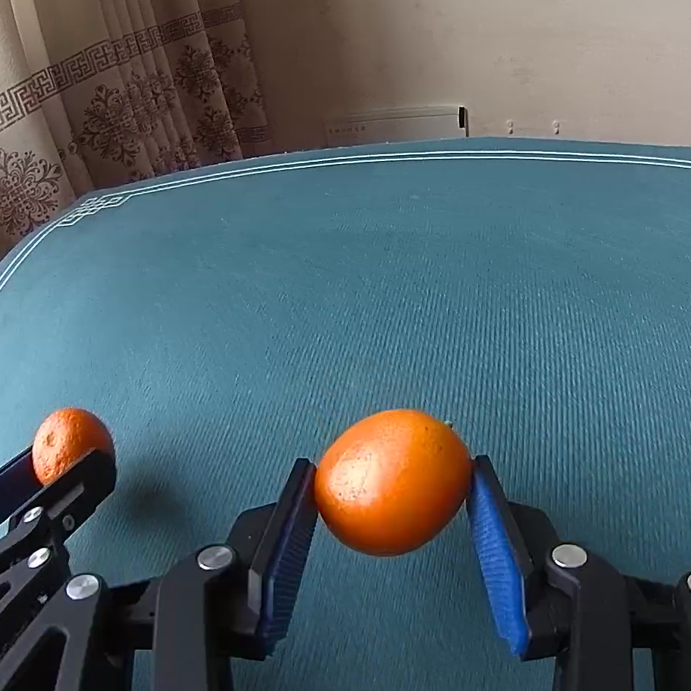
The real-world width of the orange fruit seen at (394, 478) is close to 38 mm.
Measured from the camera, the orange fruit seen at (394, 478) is 101 mm away.
